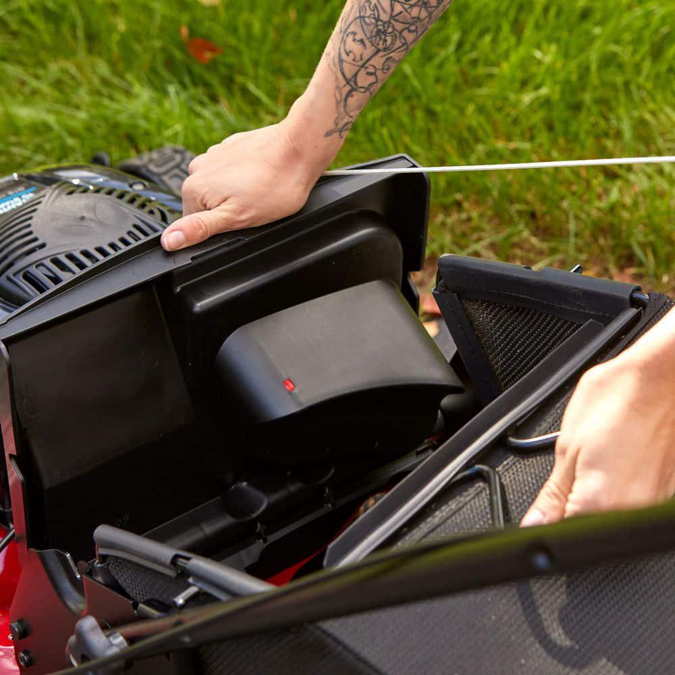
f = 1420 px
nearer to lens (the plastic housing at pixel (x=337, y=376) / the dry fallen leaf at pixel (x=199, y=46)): plastic housing
